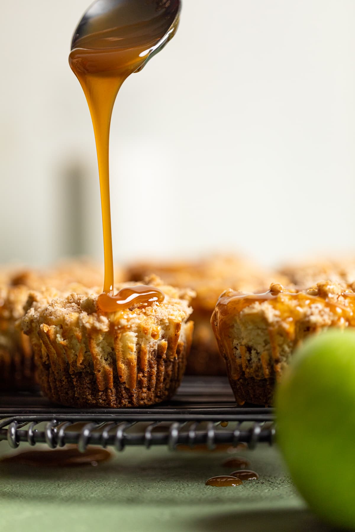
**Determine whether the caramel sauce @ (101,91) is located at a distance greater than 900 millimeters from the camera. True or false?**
False

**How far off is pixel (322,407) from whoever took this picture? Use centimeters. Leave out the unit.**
29.3

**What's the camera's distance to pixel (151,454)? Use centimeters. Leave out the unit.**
38.9

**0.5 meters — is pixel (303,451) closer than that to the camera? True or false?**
True

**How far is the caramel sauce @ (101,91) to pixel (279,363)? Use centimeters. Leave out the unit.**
14.2

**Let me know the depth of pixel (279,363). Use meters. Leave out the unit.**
0.356

